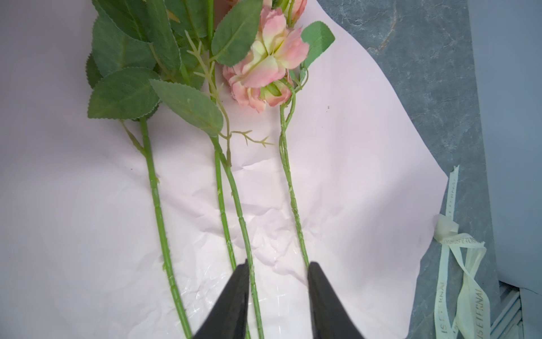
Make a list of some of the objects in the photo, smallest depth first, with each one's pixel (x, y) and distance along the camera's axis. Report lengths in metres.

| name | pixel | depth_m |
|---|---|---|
| pink artificial flower | [277, 48] | 0.147 |
| pink artificial flower | [245, 96] | 0.165 |
| pink artificial flower | [267, 93] | 0.170 |
| white ribbon | [472, 318] | 0.332 |

